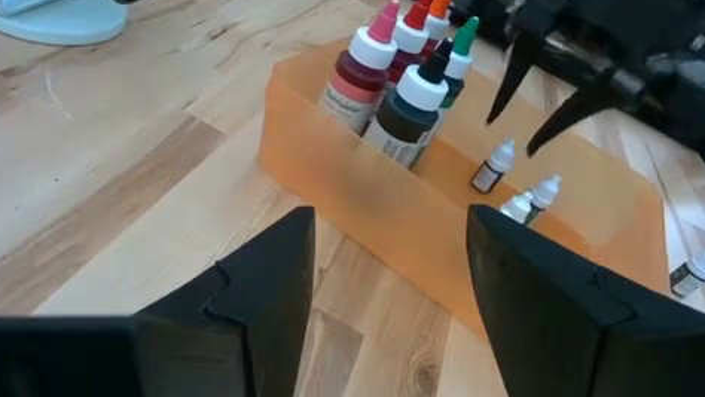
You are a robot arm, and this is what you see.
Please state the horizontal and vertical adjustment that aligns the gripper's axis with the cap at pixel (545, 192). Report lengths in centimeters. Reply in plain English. Aligning the claw with the cap at pixel (545, 192) in the gripper's frame takes 13.4 centimetres to the right and 10.1 centimetres down.
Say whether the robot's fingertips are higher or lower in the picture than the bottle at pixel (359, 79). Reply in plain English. In the picture, the robot's fingertips appear lower than the bottle at pixel (359, 79).
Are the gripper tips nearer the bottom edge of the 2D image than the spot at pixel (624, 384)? No.
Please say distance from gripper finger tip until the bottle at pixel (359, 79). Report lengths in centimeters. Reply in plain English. Straight-line range from the fingertips to the bottle at pixel (359, 79): 20.9 centimetres.
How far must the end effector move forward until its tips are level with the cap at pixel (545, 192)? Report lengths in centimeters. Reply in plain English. The cap at pixel (545, 192) lies ahead of the gripper tips, along the gripper axis, by 23.1 centimetres.
